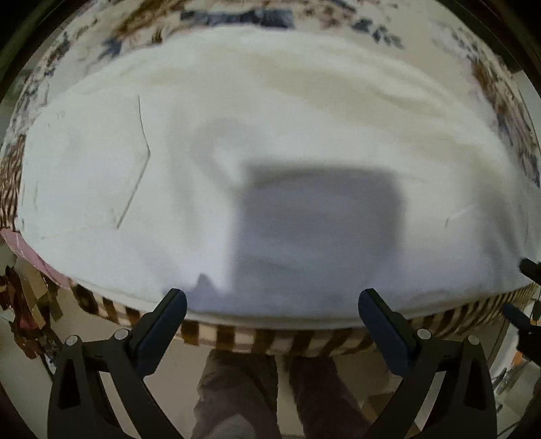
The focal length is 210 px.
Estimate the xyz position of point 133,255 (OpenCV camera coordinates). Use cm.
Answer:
(-9.5, 1.8, 11.8)

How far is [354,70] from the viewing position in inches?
4.55

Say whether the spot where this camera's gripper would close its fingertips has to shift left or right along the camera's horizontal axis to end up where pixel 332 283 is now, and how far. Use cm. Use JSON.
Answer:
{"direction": "right", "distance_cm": 3.8}

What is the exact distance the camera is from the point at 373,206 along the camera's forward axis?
123 millimetres

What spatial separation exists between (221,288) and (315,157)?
100 millimetres

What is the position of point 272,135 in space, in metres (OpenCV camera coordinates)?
(0.000, -0.057, 0.119)

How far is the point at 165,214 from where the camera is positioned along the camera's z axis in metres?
0.12

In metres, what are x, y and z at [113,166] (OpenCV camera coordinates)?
(-0.115, -0.045, 0.112)

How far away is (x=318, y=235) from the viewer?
124 mm

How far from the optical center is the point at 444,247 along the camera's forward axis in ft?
0.40

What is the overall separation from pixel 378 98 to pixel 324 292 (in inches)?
5.80

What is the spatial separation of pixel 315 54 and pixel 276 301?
0.598 ft

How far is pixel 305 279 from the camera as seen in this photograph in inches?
4.91

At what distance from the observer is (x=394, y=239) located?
0.405ft

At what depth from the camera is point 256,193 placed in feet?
0.39

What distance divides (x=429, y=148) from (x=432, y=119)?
3.1 centimetres

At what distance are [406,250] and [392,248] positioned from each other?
0.01 m

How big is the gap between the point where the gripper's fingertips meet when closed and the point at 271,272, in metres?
0.01

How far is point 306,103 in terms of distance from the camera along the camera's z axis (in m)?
0.12

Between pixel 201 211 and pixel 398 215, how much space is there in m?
0.13

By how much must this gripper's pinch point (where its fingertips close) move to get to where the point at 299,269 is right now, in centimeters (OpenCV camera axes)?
(1.6, -1.0, -0.6)
